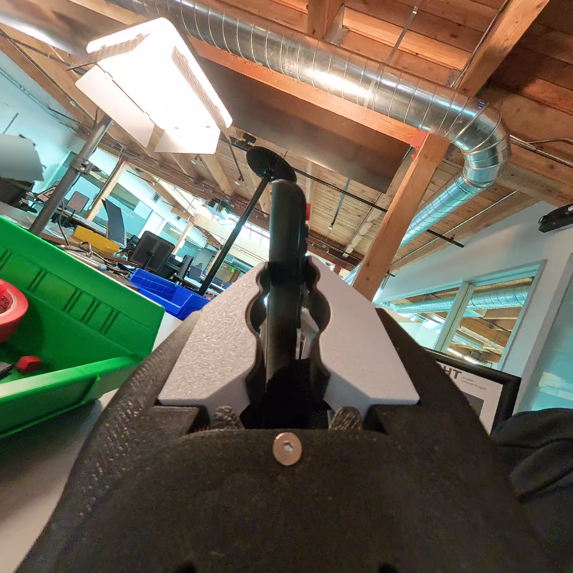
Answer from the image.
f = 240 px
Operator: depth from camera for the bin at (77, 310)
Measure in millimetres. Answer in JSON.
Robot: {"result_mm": 250}
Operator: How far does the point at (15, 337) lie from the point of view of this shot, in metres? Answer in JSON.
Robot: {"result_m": 0.242}
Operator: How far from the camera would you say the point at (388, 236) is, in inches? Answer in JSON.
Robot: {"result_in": 72.8}
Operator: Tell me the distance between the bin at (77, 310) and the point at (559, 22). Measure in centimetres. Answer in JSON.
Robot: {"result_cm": 285.8}
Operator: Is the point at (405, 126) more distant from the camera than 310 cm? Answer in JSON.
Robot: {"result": false}
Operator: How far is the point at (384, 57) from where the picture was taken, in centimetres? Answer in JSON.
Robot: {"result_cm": 203.8}
